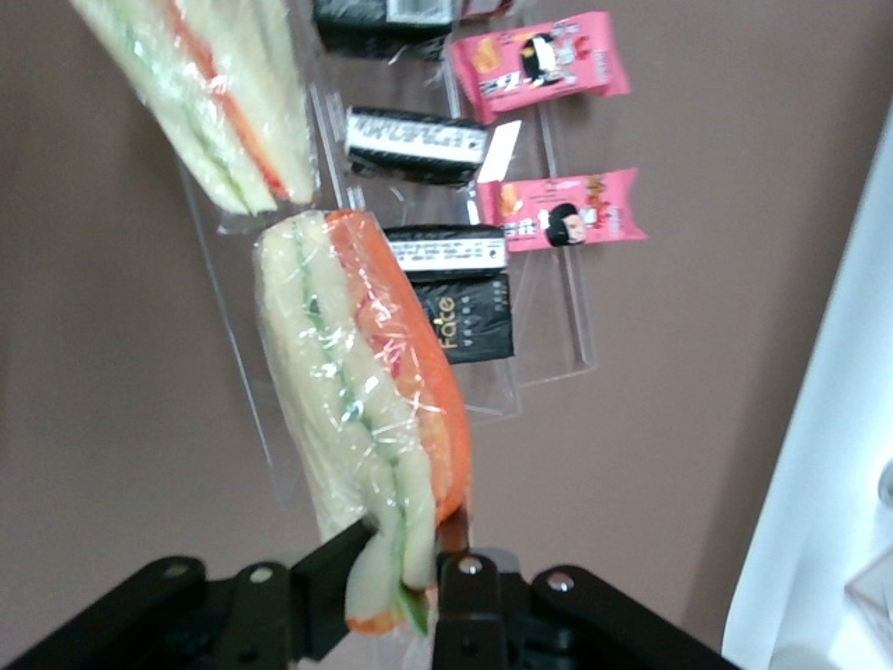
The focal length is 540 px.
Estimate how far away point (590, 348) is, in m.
0.468
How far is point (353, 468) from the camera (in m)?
0.142
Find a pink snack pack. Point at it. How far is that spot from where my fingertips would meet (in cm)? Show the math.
Where the fingertips would meet: at (418, 520), depth ≈ 15.5 cm
Pink snack pack: at (516, 69), depth ≈ 35.7 cm
Forward = object depth − fingertip depth = 35.7 − 15.5 = 20.2 cm
Right of the fingertips ≈ 5.3 cm
Down from the fingertips ≈ -23.1 cm
Distance = √(forward² + right² + down²) = √(20.2² + 5.3² + (-23.1)²) = 31.1 cm
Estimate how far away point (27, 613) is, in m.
0.433
